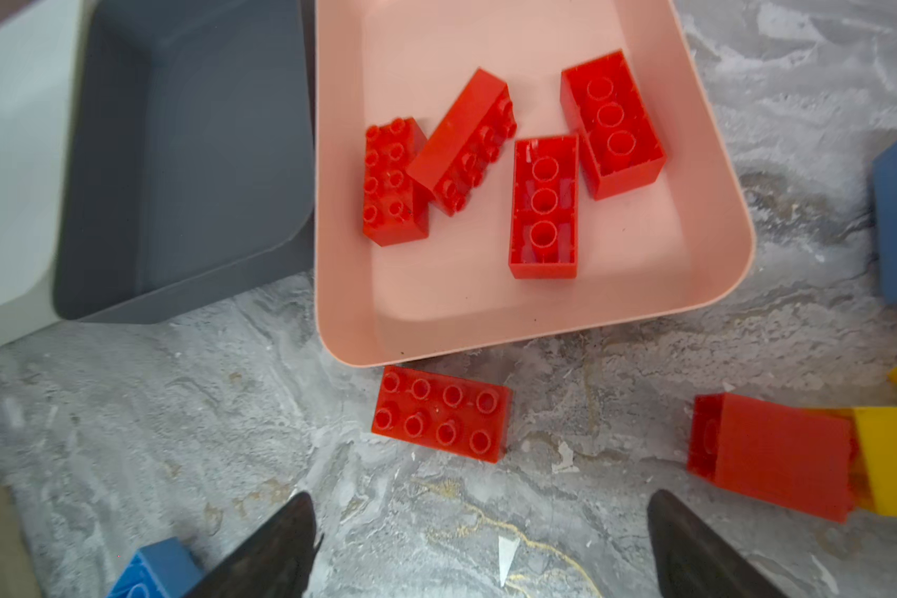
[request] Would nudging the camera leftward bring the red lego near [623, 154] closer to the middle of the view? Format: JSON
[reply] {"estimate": "no"}
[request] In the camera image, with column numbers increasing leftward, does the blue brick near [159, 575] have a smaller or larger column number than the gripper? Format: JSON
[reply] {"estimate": "larger"}
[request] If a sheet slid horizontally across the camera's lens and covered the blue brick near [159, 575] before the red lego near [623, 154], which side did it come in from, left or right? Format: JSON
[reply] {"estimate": "left"}
